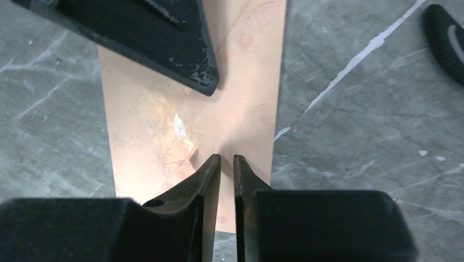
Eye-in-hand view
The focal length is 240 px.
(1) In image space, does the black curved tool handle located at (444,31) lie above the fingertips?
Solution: yes
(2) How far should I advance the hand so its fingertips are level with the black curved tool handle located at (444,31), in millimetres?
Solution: 27
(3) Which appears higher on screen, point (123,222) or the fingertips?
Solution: the fingertips
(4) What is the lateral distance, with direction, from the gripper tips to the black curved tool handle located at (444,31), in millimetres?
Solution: 105 right
